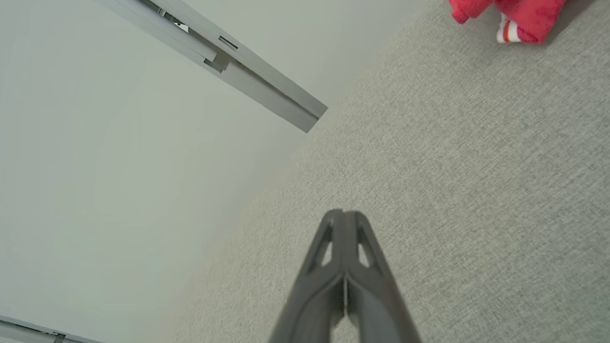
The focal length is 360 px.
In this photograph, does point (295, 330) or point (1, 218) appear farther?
point (1, 218)

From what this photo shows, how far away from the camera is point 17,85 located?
26.98 inches

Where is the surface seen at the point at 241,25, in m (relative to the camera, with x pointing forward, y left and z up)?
(0.667, 0.113, 0.261)

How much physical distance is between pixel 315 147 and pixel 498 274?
0.834 feet

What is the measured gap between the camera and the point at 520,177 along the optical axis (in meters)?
0.163

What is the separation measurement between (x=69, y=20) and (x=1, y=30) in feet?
0.379

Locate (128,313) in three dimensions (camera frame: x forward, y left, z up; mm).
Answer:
(1045, 507, -411)

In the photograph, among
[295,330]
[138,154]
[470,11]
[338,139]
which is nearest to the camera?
[295,330]

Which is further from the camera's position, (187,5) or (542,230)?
(187,5)

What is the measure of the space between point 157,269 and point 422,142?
35.82 inches

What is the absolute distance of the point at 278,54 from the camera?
69.6cm

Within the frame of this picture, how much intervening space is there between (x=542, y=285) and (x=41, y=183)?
94.1cm

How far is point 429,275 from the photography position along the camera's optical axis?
0.180 metres

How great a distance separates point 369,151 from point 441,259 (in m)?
0.122

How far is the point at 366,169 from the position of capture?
27.3cm

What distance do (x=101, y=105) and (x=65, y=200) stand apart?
0.859 feet

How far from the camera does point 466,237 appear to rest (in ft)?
0.565

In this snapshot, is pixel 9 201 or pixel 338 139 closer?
pixel 338 139

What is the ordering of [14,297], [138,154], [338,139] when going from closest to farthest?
[338,139] < [138,154] < [14,297]

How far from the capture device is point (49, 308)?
1.012 metres

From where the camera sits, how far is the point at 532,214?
0.150m

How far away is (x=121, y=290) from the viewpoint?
3.255 feet

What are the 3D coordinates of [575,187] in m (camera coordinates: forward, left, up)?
(0.141, -0.113, -0.006)
